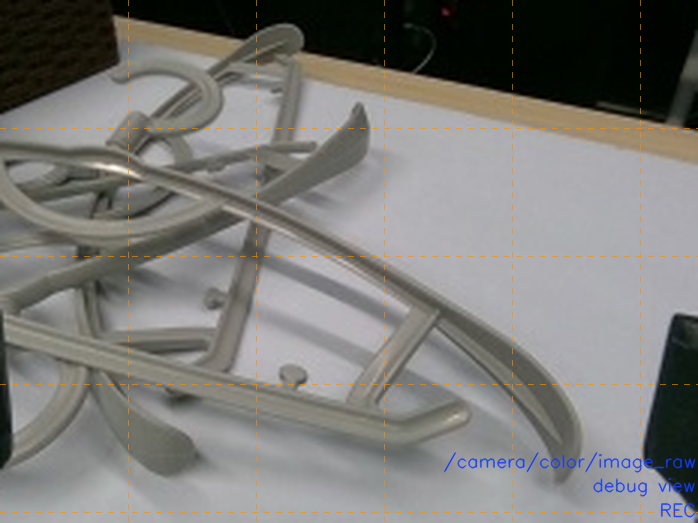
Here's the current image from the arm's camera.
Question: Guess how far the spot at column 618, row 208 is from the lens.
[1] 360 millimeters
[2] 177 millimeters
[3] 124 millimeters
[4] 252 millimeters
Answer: [1]

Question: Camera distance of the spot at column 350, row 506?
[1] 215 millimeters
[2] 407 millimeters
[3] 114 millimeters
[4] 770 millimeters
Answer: [1]

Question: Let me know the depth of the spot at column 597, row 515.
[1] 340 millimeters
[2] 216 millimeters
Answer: [2]

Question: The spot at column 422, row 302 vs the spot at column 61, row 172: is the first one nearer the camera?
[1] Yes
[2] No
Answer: [1]

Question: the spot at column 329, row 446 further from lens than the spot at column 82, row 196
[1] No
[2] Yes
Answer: [1]

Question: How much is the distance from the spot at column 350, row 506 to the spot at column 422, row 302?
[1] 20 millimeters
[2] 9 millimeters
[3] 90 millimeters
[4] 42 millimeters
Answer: [3]

